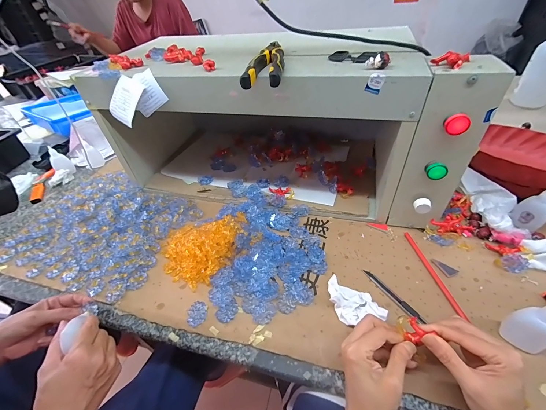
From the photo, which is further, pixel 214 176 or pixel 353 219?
pixel 214 176

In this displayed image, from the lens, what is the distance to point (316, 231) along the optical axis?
0.511 metres

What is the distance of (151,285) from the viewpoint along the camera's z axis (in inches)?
17.85

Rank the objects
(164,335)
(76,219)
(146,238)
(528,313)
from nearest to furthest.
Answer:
(528,313) → (164,335) → (146,238) → (76,219)

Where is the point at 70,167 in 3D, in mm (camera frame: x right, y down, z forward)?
(-600, -110, 761)

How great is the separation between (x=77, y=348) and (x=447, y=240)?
57.1 centimetres

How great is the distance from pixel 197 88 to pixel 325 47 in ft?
0.756

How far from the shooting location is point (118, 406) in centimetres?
42.8

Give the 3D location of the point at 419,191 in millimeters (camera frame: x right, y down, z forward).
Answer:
(250, -24, 441)

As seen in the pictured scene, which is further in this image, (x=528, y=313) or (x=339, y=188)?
(x=339, y=188)

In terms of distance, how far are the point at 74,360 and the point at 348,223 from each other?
1.499 ft

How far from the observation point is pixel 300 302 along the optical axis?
39.9cm

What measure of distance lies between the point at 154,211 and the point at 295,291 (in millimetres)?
373

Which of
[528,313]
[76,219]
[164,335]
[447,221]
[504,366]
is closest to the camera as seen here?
[504,366]

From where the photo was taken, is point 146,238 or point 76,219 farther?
point 76,219

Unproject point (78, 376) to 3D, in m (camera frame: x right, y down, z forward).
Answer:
(-0.210, 0.185, 0.278)

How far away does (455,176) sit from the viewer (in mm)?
409

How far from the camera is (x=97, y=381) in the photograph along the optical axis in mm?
289

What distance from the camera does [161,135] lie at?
2.312ft

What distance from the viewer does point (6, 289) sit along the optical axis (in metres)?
0.485

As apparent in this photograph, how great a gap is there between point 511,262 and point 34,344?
74.2 cm

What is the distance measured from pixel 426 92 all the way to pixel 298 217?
0.306 meters

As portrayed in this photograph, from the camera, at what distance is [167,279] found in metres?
0.459
